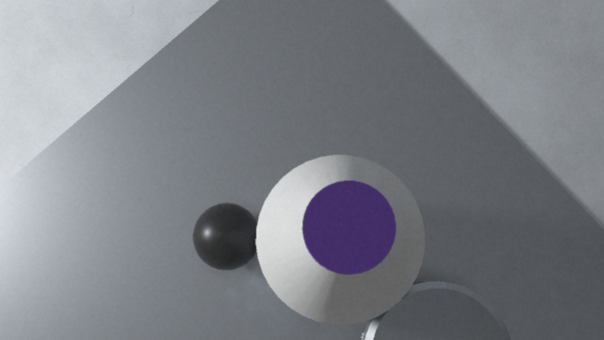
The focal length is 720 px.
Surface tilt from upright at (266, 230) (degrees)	26
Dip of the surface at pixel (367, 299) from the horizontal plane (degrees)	64
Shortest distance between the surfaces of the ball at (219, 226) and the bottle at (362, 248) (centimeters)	0.8
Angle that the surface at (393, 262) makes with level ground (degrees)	64
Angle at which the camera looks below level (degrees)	81
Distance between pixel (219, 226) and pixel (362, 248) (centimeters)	19.3
